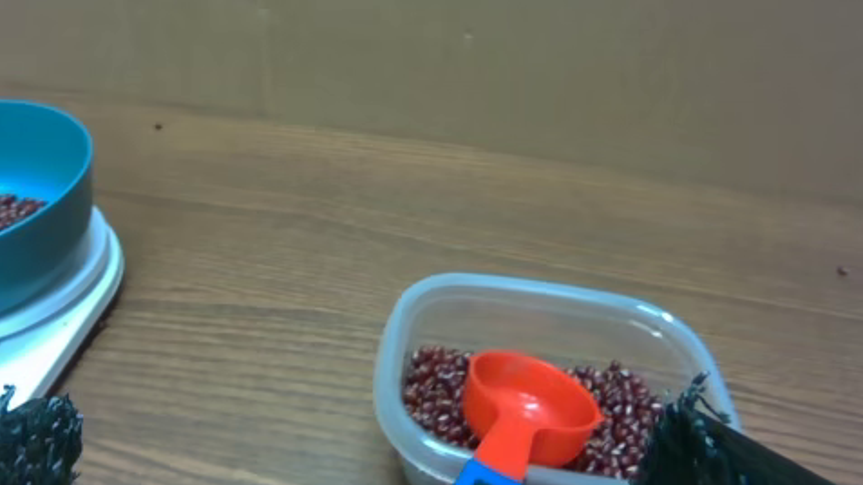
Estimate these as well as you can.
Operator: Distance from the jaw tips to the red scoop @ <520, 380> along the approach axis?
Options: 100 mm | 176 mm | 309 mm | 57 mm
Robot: 176 mm
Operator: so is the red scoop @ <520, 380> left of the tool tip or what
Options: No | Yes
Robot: No
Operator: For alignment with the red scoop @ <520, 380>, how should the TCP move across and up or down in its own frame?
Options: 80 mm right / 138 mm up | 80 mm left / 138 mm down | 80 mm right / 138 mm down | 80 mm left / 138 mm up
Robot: 80 mm right / 138 mm down
